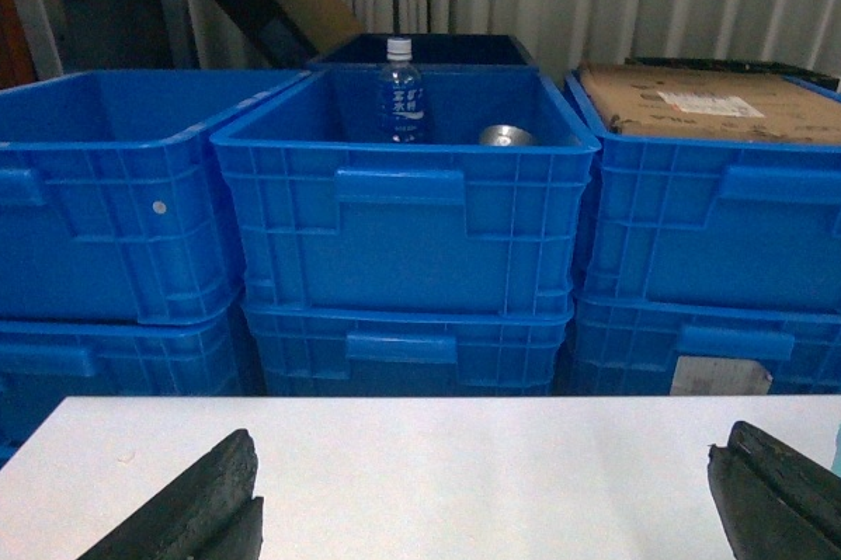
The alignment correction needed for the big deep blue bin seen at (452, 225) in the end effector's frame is 3 millimeters right and 111 millimeters down.
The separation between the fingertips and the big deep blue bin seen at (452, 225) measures 387 millimeters.
